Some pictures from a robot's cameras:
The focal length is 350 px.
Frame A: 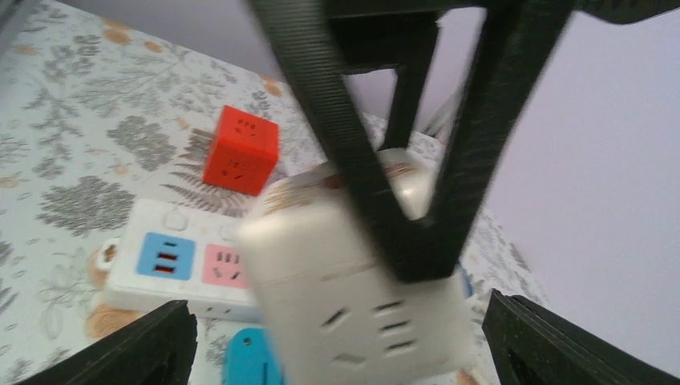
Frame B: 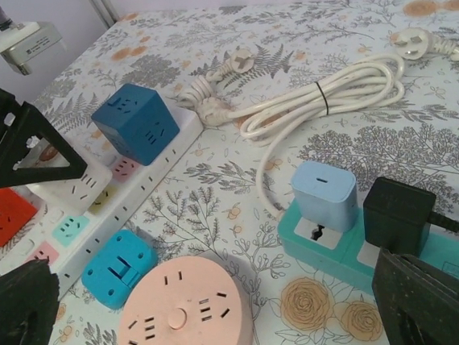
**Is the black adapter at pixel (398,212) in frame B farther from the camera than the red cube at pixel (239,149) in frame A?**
No.

